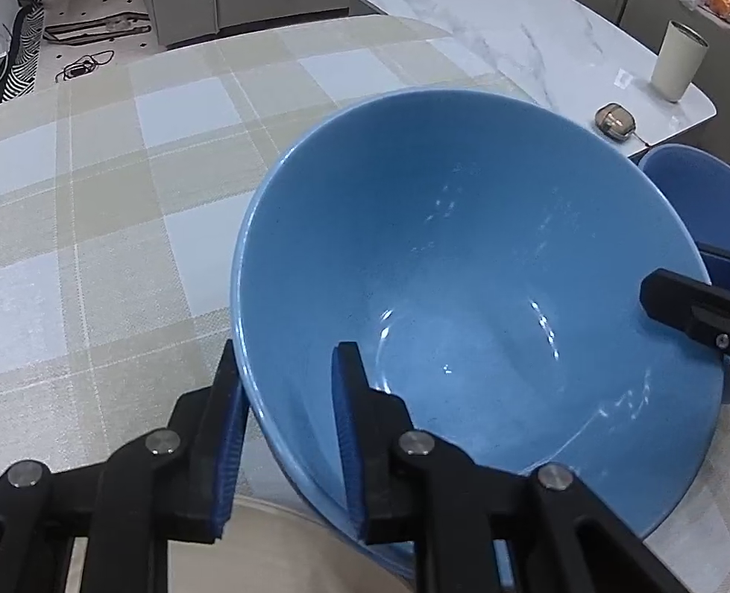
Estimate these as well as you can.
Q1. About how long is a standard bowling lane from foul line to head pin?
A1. About 18 metres (60 feet)

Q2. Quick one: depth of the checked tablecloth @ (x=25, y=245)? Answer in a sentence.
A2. Along the camera's viewing axis, the checked tablecloth @ (x=25, y=245) is 28.0cm out.

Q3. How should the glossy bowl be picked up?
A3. Grip it firmly but gently by the rim and lift it slowly so it doesn't slip or knock against anything.

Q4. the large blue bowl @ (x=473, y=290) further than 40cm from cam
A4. No.

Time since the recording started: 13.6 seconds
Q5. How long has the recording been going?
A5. 13.6 seconds

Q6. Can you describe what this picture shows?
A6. A shiny blue bowl is tilted on its side between black grippers on a checked tablecloth, with another blue bowl and a white table with a few small items behind it.

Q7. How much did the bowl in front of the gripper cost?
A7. I can't tell its price from a photo.

